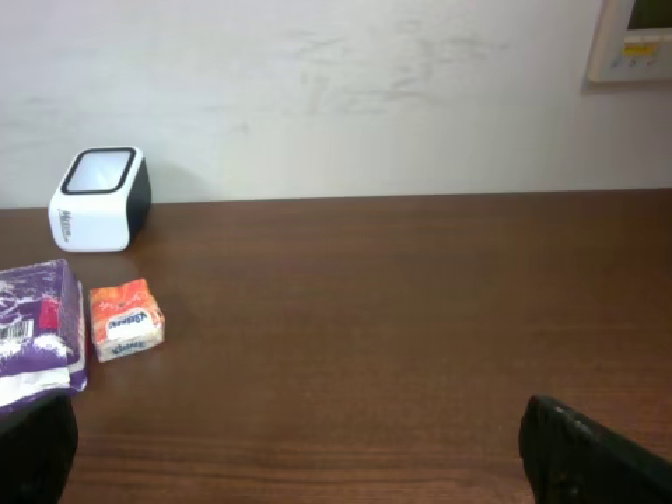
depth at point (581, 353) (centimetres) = 36
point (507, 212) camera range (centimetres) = 59
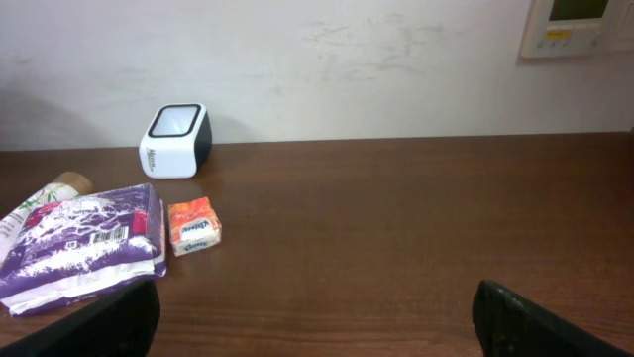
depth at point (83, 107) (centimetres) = 61
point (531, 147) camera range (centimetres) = 56
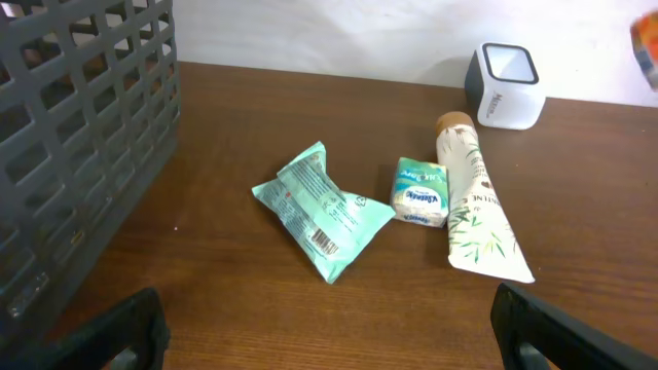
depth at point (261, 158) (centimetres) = 39
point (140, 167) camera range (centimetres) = 30
